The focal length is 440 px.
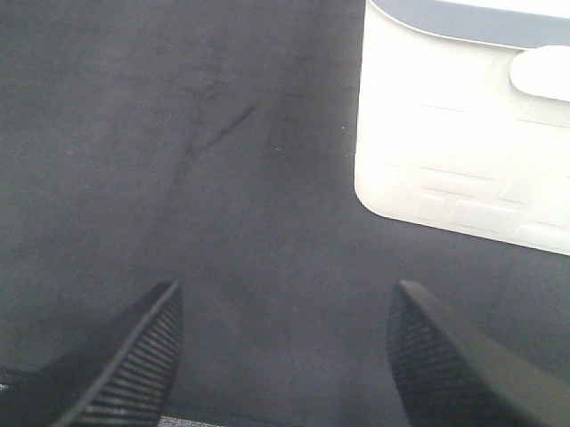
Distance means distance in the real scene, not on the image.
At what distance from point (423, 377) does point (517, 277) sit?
0.285 metres

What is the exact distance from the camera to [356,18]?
52.1cm

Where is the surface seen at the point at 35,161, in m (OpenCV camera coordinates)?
(-0.231, -0.034, 0.415)

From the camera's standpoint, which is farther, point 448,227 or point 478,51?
point 448,227

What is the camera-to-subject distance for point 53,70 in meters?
0.482

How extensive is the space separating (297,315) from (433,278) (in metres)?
0.108

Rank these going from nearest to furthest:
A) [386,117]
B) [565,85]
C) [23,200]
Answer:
[565,85], [386,117], [23,200]

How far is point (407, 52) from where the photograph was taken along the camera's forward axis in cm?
21.9

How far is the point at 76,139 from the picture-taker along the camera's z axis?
0.429 meters

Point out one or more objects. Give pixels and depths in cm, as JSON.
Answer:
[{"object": "white basket", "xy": [454, 151], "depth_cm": 27.0}]

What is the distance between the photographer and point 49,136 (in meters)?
0.431

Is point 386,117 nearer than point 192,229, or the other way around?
point 386,117

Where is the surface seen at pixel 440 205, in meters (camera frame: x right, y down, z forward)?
(0.114, 0.005, 0.327)

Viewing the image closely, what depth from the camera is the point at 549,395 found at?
0.070 meters

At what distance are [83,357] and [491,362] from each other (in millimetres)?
73

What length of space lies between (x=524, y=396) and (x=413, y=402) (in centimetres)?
3.6

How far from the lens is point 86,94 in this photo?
0.462m

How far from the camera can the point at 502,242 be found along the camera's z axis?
357 mm
